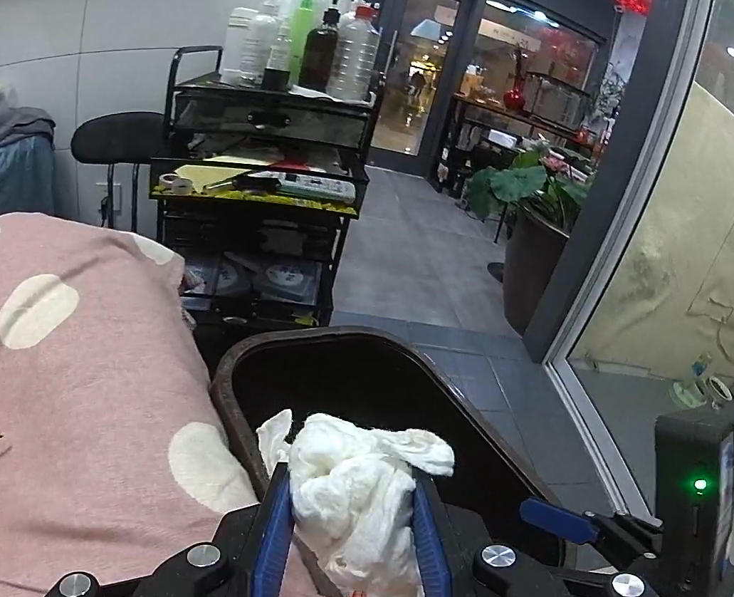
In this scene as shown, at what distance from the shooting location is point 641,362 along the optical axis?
1.674 m

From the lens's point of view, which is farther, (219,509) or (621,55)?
(621,55)

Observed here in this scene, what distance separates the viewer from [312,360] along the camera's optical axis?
407mm

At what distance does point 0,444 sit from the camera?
18.9 cm

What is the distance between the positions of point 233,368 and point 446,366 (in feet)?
4.248

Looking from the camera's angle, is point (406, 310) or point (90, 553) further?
point (406, 310)

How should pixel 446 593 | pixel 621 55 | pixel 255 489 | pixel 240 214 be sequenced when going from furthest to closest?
pixel 621 55
pixel 240 214
pixel 255 489
pixel 446 593

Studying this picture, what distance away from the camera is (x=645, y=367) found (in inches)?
66.85

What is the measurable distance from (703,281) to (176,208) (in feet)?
6.361

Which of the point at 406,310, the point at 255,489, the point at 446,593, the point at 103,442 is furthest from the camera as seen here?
the point at 406,310

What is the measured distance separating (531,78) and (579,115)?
26.05 inches

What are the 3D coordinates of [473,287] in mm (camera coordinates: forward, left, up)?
(2445, -605, 71)

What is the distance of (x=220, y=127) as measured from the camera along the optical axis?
663 millimetres

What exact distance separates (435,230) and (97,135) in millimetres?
2492

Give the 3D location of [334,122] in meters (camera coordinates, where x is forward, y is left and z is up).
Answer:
(0.688, 0.052, 0.294)

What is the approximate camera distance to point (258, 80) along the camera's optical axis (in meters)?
0.680

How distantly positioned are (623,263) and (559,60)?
3605mm

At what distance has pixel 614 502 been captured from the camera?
1113 mm

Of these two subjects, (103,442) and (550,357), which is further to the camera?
(550,357)

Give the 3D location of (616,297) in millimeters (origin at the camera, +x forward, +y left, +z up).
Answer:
(1466, -942, 34)

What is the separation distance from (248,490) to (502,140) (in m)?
3.789

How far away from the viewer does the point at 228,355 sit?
33.3 centimetres

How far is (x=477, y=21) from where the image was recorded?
3568 mm
